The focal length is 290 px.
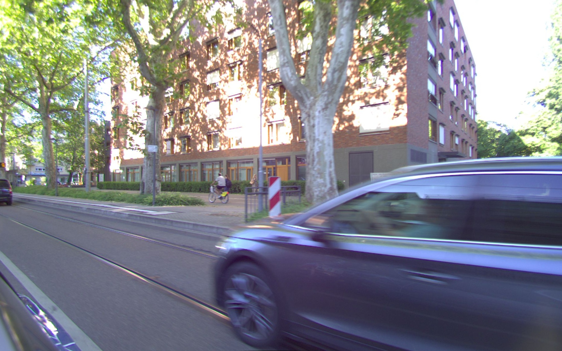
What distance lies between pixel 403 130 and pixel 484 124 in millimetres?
62406

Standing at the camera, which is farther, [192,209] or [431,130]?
[431,130]

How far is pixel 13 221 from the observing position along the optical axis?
12055 millimetres

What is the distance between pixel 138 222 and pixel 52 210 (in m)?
9.20

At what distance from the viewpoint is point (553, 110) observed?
4796 cm

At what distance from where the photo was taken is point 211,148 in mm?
30408

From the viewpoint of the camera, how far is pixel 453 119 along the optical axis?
3200cm

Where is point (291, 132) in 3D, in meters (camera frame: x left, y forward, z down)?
(-1.14, 23.35, -3.28)

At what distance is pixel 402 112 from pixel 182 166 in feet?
79.1

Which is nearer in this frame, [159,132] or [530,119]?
[159,132]

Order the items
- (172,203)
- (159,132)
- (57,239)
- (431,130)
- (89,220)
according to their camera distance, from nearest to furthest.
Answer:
1. (57,239)
2. (89,220)
3. (172,203)
4. (159,132)
5. (431,130)

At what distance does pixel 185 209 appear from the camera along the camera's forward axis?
12852 mm

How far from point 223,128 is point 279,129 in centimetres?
673

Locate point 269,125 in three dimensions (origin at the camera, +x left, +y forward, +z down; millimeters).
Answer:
(651, 24880, -4041)

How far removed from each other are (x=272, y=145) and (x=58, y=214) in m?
15.4

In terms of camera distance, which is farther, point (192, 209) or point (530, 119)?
point (530, 119)

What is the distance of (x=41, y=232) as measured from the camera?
9.26m

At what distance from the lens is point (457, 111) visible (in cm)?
3405

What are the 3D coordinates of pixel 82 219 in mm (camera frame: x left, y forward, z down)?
(7992, 12037, 1797)

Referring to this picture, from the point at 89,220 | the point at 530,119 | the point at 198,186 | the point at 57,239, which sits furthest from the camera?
the point at 530,119

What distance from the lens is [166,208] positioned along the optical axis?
13.4 meters

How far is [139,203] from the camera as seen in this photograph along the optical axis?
14.3 meters

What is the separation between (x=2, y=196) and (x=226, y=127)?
1680 cm
